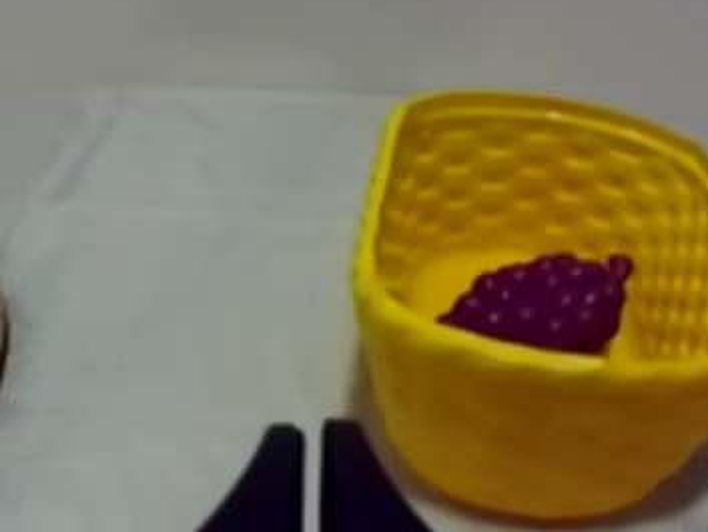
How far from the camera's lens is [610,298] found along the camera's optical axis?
0.377 m

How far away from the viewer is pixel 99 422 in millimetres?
363

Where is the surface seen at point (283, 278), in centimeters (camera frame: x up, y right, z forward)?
(-0.7, -4.1, 46.1)

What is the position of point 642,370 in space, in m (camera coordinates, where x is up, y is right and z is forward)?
(-0.036, 0.100, 0.255)

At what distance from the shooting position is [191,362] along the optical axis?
40.1cm

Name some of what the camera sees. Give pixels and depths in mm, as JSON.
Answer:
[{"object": "yellow lattice basket", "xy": [532, 424], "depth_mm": 277}]

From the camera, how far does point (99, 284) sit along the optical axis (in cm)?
45.0

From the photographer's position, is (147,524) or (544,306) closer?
(147,524)

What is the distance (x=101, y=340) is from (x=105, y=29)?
34.7cm

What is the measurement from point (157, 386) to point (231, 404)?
0.134ft

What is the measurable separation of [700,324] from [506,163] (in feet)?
0.476

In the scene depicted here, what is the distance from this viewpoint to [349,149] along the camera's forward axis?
589 mm

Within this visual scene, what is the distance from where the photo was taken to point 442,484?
0.326m

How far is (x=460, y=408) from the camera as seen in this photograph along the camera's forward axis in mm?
284

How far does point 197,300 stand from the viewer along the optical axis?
441mm

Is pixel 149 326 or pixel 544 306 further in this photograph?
pixel 149 326

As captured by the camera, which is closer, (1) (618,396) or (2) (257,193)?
(1) (618,396)

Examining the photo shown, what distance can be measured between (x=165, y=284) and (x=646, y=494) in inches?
11.43
